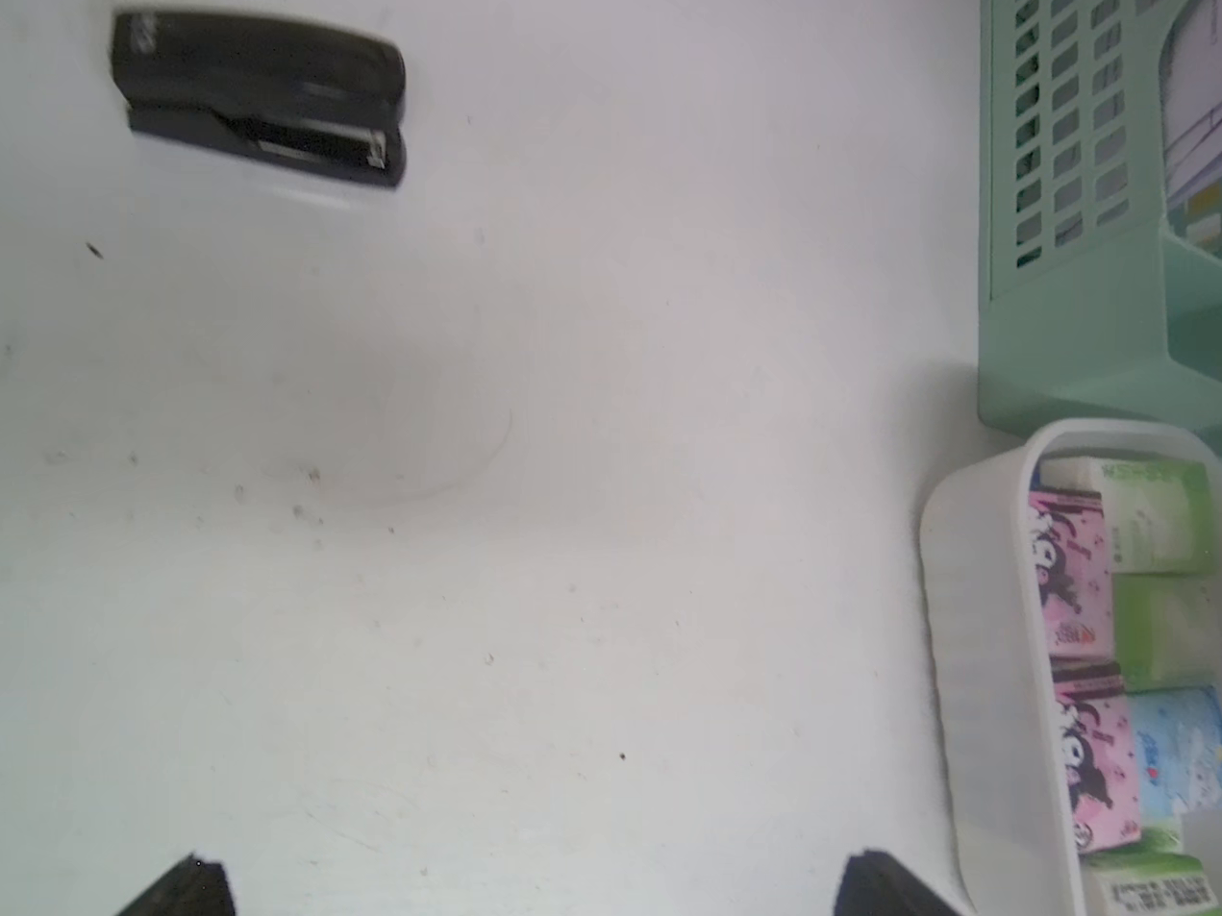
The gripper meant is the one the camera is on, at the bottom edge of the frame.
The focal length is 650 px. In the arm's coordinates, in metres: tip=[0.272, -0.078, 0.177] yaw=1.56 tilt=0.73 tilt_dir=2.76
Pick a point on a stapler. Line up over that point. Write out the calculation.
Stapler: pixel (262, 96)
Where the gripper would land: (409, 746)
Error right in the image ≈ -0.065 m
Error up in the image ≈ 0.220 m
Image right, in the arm's axes = (cos(yaw), sin(yaw)) = (cos(1.56), sin(1.56)) = (0.011, 1.000)
Image up, in the arm's axes = (-sin(yaw), cos(yaw)) = (-1.000, 0.011)
Move = error right · image right + error up · image up = -0.065 · (0.011, 1.000) + 0.220 · (-1.000, 0.011) = (-0.221, -0.063) m
Target = tip + move = (0.272, -0.078) + (-0.221, -0.063) = (0.051, -0.141) m
Length of the move = √((-0.221)² + (-0.063)²) = 0.230 m
Lined up to begin with (within 0.02 m)? 0.230 ≥ 0.02, so no
